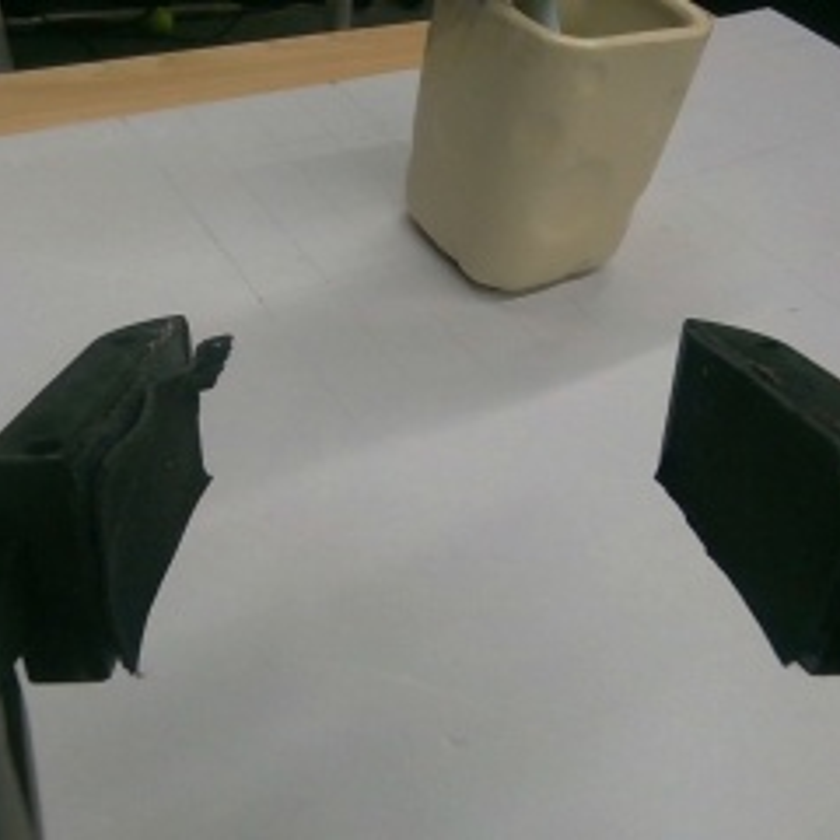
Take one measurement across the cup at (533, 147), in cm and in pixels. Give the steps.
Actual size: about 9.7 cm
Opposite edges: (414, 147), (663, 147)
Size in the image = 663 - 414 = 249 px
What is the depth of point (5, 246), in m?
0.30
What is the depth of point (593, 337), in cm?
31.5
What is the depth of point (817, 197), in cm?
41.9
